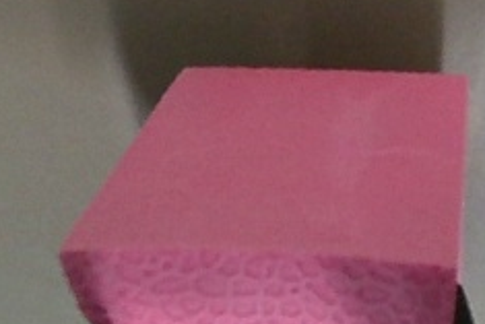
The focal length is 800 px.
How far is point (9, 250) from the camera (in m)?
0.239
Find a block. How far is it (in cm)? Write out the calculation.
Position in the image: (267, 248)
Edges: (71, 280), (452, 304)
Size in the image = √((452 - 71)² + (304 - 280)²) = 382 px
Real size ≈ 5.9 cm
Depth = focal length × real size / size in the image = 800 × 5.9 / 382 = 12.4 cm
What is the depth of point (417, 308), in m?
0.116
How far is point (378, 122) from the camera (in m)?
0.146
